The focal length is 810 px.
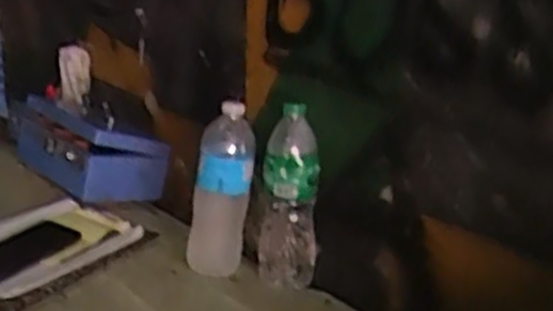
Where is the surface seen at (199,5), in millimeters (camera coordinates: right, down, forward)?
(-125, -242, 1314)

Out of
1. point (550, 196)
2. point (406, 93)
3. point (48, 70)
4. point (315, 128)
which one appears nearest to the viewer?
point (550, 196)

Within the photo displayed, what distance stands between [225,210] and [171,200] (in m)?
0.329

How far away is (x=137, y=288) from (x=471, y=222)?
46.9 centimetres

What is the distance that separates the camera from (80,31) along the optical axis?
5.082 feet

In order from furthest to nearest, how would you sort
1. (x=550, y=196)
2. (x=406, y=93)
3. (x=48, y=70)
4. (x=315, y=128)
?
(x=48, y=70) → (x=315, y=128) → (x=406, y=93) → (x=550, y=196)

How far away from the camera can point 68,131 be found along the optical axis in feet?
4.594

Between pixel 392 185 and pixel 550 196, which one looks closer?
pixel 550 196

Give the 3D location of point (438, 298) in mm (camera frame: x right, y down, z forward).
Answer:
(211, 186, 1056)

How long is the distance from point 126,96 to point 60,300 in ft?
1.715

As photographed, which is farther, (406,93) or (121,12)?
(121,12)

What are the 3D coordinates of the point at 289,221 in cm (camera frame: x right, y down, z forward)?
(1.9, 9.5, 116.7)

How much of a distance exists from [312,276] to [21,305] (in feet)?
1.343

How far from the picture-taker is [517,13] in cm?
82.9

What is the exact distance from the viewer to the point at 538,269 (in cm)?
92.8

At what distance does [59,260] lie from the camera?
3.863ft

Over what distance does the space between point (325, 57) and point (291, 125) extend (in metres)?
0.104

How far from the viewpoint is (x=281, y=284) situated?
3.793ft

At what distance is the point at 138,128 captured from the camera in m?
1.548

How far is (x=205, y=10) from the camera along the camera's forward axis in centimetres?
130.8

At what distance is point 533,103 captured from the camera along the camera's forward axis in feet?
2.944

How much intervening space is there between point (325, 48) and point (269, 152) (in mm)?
162

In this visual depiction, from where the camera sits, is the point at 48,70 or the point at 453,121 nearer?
the point at 453,121
